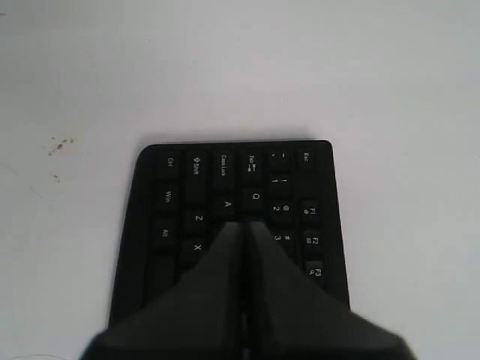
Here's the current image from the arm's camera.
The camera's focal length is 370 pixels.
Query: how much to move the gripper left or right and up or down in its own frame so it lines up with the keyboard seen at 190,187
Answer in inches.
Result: Left by 1.3 in and down by 1.1 in.
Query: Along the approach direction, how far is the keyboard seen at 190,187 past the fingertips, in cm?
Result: 12.7 cm.
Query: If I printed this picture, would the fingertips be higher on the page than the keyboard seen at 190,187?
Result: No.
